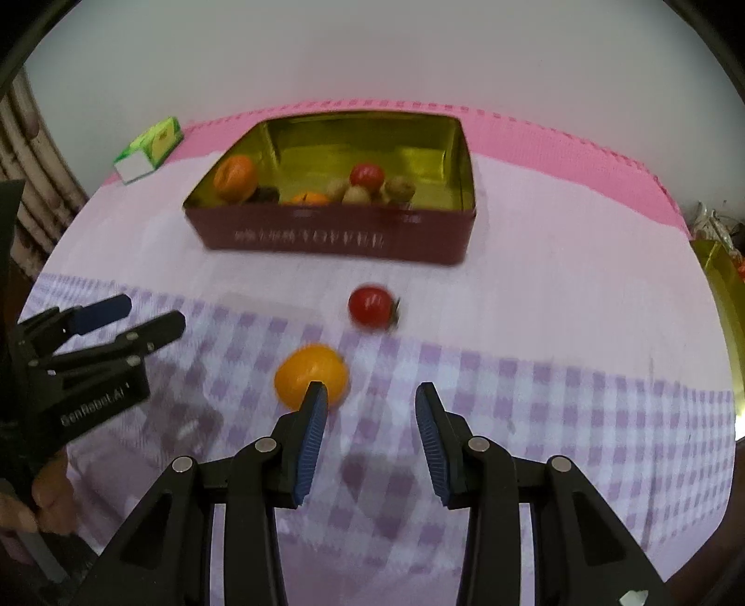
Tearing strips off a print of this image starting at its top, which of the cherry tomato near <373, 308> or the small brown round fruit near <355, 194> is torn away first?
The small brown round fruit.
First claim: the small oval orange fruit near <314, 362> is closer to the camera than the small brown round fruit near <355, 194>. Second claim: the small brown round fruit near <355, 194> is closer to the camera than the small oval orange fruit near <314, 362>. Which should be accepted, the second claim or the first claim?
The first claim.
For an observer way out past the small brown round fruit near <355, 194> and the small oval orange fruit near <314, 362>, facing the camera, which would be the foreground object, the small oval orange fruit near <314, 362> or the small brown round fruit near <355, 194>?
The small brown round fruit.
